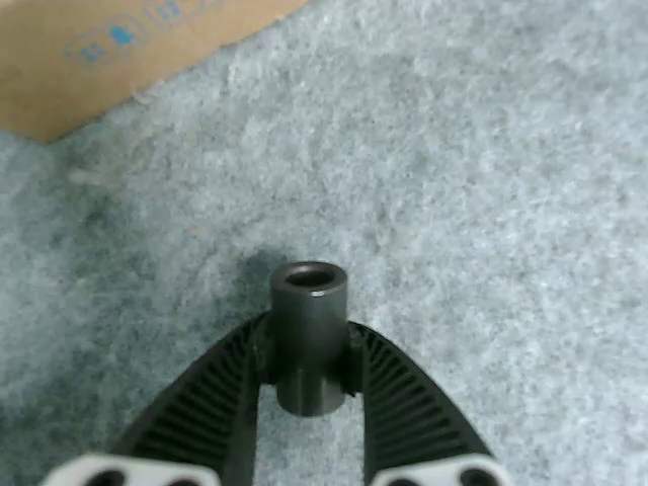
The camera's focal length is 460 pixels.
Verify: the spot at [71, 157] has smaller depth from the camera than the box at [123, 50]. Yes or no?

no

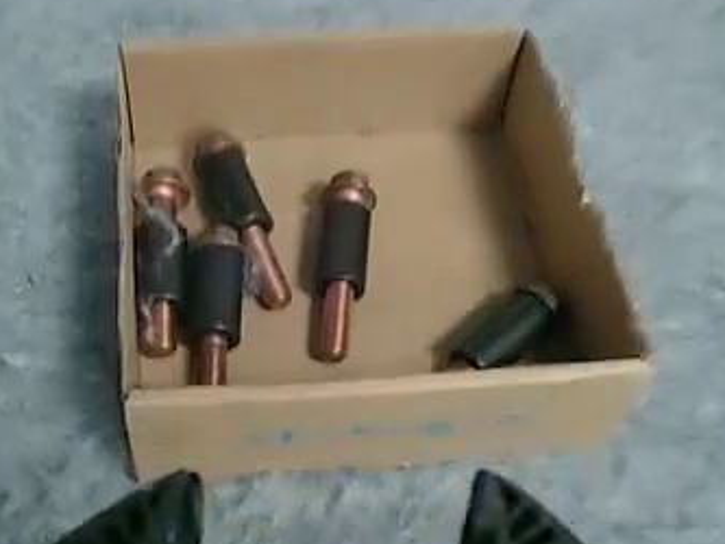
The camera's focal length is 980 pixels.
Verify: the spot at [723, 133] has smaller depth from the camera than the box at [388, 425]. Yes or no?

no

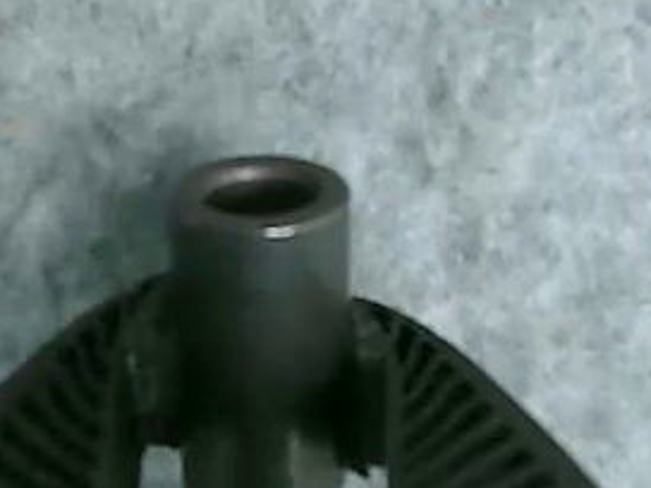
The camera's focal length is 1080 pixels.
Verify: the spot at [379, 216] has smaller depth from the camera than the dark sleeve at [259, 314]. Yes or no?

no

